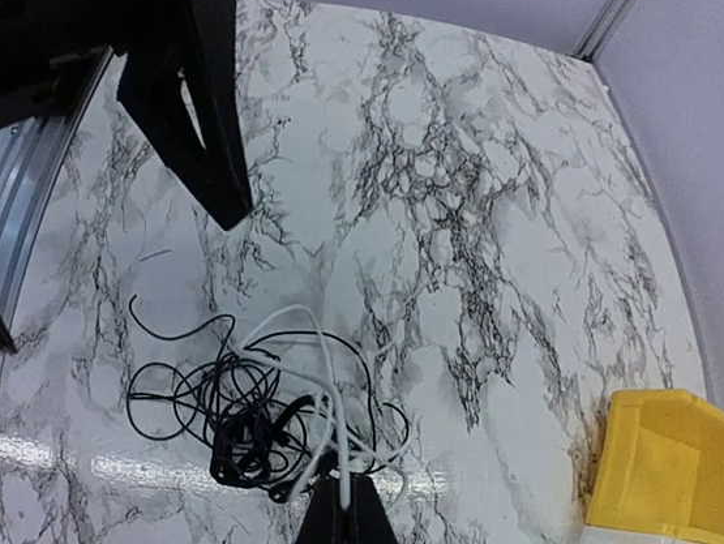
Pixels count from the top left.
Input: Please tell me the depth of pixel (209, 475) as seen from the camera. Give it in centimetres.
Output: About 28.4 centimetres
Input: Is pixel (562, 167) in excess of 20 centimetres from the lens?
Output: Yes
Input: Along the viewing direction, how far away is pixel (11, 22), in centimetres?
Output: About 7.7 centimetres
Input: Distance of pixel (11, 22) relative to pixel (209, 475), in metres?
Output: About 0.294 metres
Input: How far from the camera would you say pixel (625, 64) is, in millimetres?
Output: About 592 millimetres
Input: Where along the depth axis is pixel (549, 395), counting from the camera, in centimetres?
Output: About 36.5 centimetres
